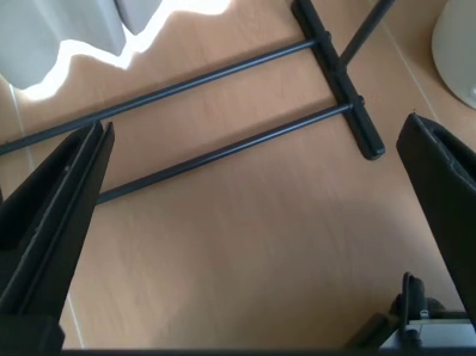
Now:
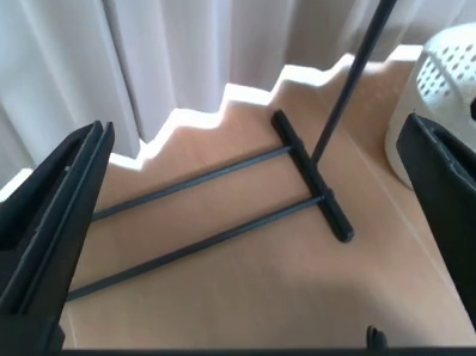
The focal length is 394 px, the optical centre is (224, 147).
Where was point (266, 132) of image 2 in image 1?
[284, 20]
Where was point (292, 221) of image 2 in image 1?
[311, 133]
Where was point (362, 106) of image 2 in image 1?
out of view
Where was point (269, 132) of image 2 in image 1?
[289, 20]
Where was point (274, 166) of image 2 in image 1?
[292, 64]
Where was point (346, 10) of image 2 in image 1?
out of view
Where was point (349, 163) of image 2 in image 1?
[385, 63]
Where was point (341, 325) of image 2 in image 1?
[361, 253]
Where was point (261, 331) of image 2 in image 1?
[269, 258]
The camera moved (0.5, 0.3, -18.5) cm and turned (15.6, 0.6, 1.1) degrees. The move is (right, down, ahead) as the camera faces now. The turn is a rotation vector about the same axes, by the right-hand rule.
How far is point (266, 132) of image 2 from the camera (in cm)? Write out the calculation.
Same point in image 1: (284, 20)
Lens distortion: small
Without the rotation = (284, 20) rotated by (-15.6, -0.6, -1.1) degrees = (276, 130)
Parallax in x = 276 − 266 = 10 px
Pixels from centre = 276 − 224 = 52 px
Depth = (focal length × move right − pixels from centre × move ahead) / parallax = (394 × 0.5 − 52 × (-18.5)) / 10 = (197 − (-962)) / 10 = 1159 / 10 = 115.9 cm
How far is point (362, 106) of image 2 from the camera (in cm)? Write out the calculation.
Same point in image 1: out of view, so can't triangulate
Depth by eye ≈ 120.4 cm
